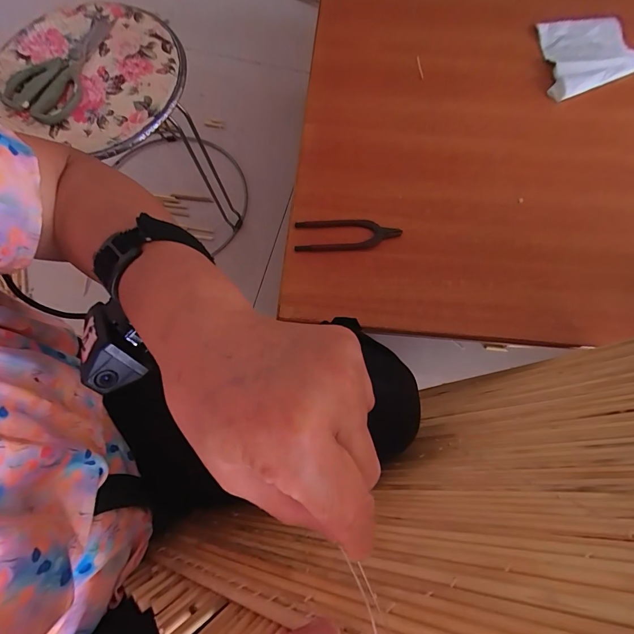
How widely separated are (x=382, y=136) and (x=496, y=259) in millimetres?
265

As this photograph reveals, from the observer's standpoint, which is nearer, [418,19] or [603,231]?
[603,231]

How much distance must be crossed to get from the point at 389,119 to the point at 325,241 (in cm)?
23.5

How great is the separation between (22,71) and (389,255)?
593 millimetres

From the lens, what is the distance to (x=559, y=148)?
53.1 centimetres

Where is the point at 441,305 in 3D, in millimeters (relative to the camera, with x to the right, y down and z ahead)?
(171, -15, 466)

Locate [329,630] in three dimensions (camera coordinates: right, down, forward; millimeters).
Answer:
(6, 141, 152)

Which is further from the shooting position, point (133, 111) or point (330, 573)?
point (133, 111)

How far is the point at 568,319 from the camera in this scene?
45.9 cm

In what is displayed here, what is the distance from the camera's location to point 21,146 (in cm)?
21.3

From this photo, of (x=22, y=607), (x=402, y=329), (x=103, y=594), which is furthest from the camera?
(x=402, y=329)

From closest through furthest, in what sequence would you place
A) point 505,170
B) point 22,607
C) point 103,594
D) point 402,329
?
point 22,607
point 103,594
point 402,329
point 505,170

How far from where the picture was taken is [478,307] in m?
0.464

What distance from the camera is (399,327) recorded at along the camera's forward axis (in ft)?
1.515

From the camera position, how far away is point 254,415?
0.374 feet

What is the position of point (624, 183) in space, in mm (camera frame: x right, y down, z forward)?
(448, -195, 495)

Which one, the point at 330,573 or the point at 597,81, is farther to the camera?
the point at 597,81

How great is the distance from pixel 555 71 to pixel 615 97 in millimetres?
100

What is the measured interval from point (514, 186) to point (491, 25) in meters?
0.299

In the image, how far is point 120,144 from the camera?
1.518ft

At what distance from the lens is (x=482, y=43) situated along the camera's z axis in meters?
0.567

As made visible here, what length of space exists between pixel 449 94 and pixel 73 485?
2.260 feet

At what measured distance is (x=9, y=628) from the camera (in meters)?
0.176
